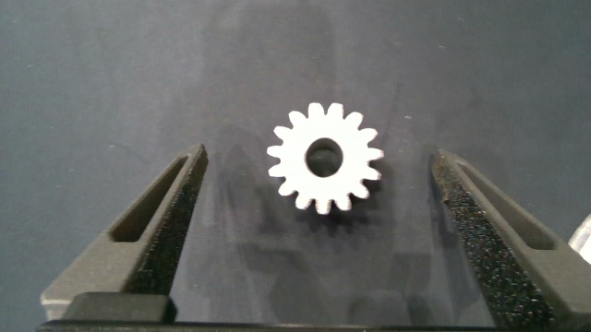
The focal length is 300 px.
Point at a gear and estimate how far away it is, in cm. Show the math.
Location: (325, 132)
Endpoints: (325, 114), (325, 213)
Size in pixels = 213 − 114 = 99 px
True size ≈ 3.7 cm
Depth = focal length × true size ÷ size in pixels = 300 × 3.7 ÷ 99 = 11.2 cm
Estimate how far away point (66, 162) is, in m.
0.147
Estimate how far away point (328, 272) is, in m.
0.134
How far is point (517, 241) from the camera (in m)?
0.078
